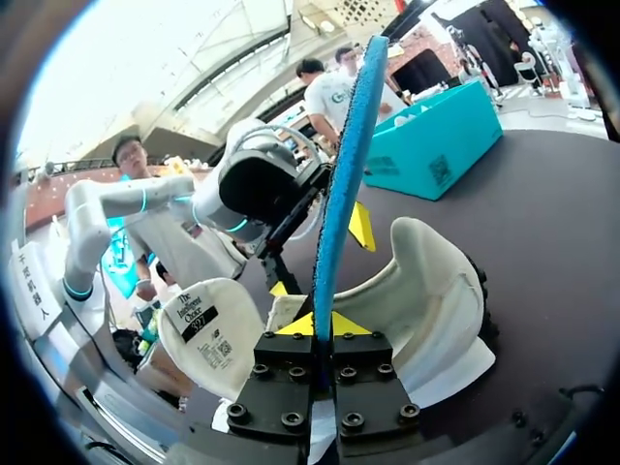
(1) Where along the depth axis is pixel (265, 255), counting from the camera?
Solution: ~232 mm
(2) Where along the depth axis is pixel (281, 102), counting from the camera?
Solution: ~6045 mm
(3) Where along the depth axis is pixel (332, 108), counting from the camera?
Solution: ~1236 mm
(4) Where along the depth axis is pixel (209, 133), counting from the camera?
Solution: ~5641 mm
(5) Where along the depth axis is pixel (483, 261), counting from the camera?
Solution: ~168 mm
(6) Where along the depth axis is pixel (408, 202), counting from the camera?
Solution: ~372 mm
